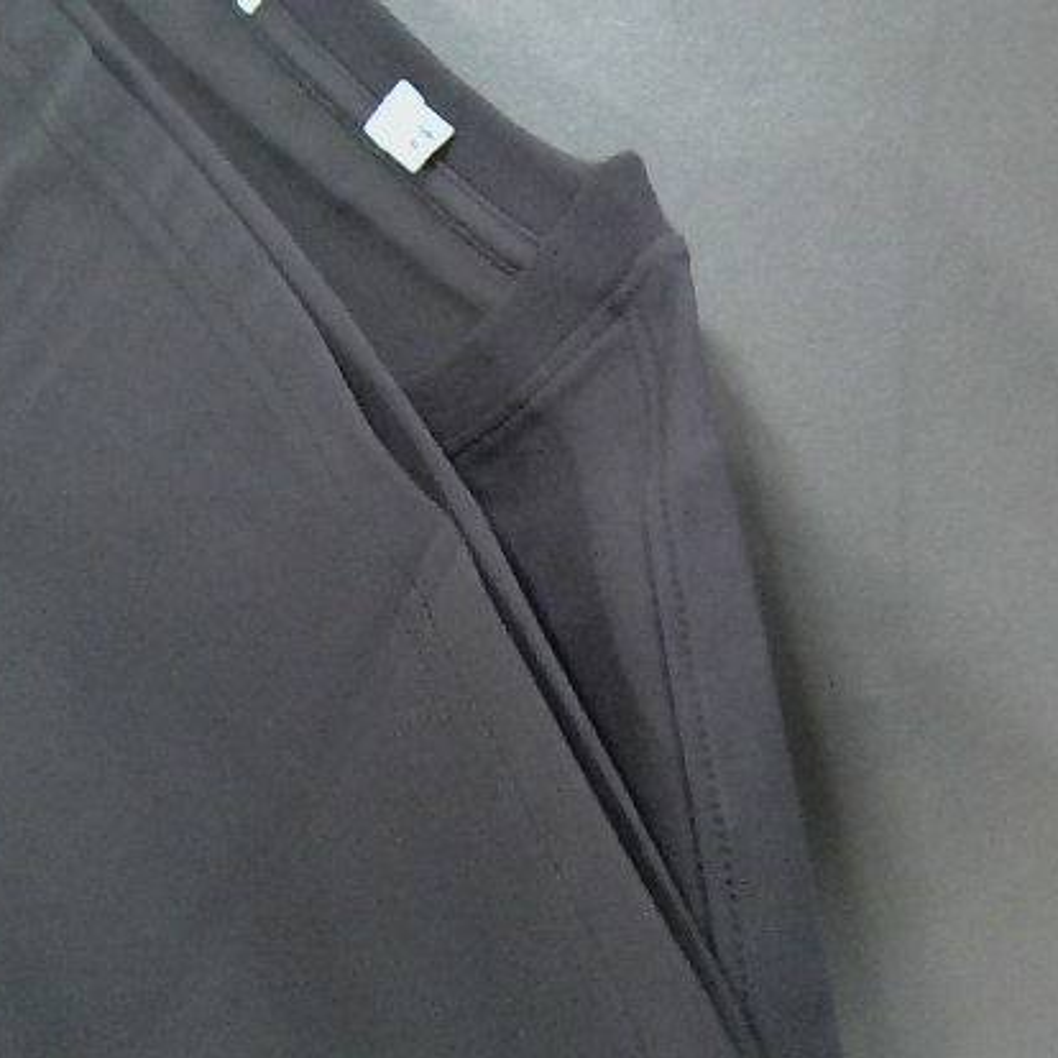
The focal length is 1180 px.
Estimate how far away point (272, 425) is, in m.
0.241
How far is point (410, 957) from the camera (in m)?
0.217
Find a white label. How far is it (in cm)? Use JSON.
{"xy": [405, 126], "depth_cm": 24.0}
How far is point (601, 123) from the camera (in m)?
0.240
